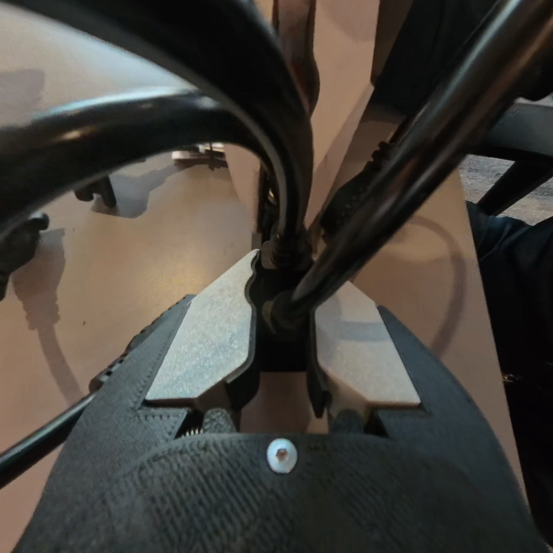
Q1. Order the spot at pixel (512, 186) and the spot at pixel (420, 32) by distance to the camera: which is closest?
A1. spot at pixel (420, 32)

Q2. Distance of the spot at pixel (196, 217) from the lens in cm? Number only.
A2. 19.1

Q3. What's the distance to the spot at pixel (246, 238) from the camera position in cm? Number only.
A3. 18.8

